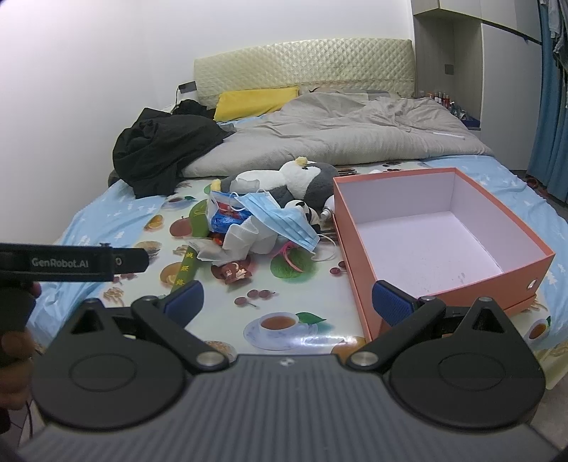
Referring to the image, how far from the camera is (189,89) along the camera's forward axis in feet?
6.674

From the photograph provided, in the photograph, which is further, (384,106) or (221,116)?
(221,116)

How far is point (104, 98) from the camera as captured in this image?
1381mm

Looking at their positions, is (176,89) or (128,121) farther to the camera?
(176,89)

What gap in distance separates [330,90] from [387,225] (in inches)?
66.76

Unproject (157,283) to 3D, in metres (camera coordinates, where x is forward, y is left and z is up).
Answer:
(0.490, 0.271, -0.133)

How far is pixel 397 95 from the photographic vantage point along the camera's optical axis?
175.7 centimetres

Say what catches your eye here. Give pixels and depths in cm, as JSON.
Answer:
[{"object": "small red pouch", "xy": [233, 272], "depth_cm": 47.0}, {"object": "blue face mask", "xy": [284, 220], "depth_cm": 48.4}, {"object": "grey-and-white plush penguin", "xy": [305, 178], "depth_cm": 60.3}, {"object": "empty orange box", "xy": [426, 231], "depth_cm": 52.5}]

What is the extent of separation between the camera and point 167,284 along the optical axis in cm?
48.5

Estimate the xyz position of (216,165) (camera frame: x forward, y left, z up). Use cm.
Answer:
(88.3, 25.0, 18.8)

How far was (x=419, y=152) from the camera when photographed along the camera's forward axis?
829 millimetres

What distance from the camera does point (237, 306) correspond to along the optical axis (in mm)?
426

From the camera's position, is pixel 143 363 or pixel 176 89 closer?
pixel 143 363

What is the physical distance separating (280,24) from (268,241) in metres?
2.015

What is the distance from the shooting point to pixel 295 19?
1681 millimetres

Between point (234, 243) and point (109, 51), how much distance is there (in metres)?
1.945

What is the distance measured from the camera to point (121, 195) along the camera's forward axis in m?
0.901

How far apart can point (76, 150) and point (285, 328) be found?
162.6 centimetres
